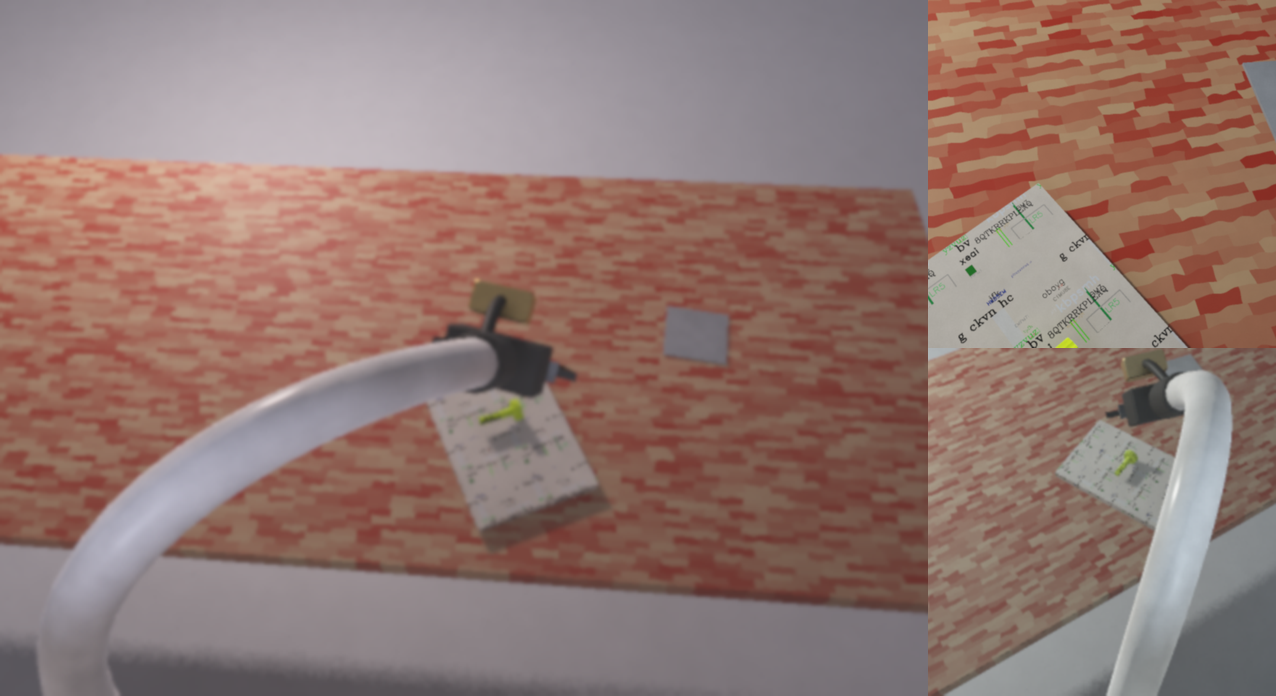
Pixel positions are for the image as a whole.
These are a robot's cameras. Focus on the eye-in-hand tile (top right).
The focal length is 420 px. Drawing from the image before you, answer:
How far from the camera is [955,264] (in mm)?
263

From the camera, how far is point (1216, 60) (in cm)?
39.5

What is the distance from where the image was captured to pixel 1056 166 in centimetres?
32.2

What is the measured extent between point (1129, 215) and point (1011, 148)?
0.10 meters

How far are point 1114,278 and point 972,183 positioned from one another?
12.5cm

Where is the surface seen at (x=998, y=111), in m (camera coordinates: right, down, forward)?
(-0.085, -0.051, 0.342)

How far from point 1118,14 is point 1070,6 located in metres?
0.05

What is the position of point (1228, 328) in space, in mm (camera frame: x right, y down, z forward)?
(81, 99, 276)

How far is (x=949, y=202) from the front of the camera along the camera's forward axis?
0.978ft

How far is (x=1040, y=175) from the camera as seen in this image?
1.039 ft

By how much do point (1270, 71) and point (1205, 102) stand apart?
0.07 m

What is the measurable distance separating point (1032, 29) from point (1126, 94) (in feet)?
0.37

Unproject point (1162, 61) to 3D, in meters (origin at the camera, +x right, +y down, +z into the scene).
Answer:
(0.055, -0.103, 0.388)

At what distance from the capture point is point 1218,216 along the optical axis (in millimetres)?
315

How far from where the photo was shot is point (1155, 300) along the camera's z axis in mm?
279

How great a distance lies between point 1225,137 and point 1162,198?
0.08 meters

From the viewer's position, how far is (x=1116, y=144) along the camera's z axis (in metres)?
0.34

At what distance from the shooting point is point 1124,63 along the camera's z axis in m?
0.38
